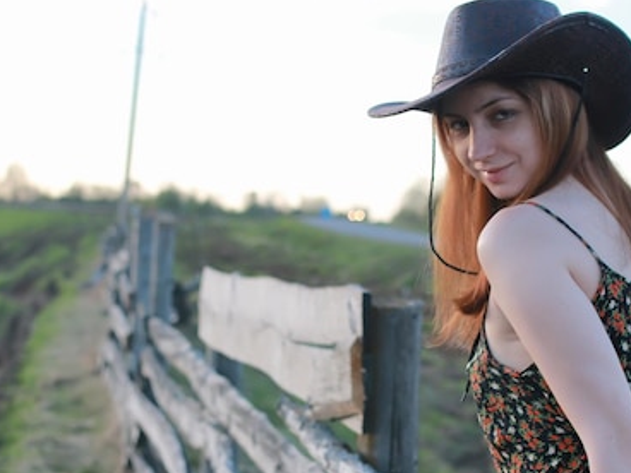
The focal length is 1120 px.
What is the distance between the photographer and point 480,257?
158 centimetres

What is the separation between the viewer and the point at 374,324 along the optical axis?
2.83 meters

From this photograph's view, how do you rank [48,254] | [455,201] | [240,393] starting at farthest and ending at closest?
[48,254] → [240,393] → [455,201]

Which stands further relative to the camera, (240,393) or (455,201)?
(240,393)

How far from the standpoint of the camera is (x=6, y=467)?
21.5 feet

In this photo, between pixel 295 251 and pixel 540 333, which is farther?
pixel 295 251

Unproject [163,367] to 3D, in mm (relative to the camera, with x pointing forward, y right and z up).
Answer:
(6319, -864, -747)

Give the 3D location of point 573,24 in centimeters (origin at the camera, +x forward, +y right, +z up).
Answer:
(167, 38, 31)

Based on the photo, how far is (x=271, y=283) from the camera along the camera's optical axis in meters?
3.69

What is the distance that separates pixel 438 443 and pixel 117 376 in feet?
7.71

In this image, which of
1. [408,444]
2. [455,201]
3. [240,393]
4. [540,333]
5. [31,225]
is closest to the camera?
[540,333]

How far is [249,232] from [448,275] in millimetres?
34133

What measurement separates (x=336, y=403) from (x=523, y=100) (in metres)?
1.42

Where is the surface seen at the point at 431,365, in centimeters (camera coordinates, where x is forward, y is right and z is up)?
(1084, 112, -125)

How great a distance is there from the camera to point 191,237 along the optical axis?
33.3 m

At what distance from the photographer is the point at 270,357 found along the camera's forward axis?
372 centimetres

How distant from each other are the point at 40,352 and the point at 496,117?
10286 mm

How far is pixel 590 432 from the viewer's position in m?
1.48

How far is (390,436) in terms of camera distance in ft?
9.48

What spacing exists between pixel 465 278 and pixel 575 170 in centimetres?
33

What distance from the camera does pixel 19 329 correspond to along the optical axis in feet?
44.7

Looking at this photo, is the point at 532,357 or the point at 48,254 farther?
the point at 48,254

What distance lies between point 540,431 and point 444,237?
484 millimetres
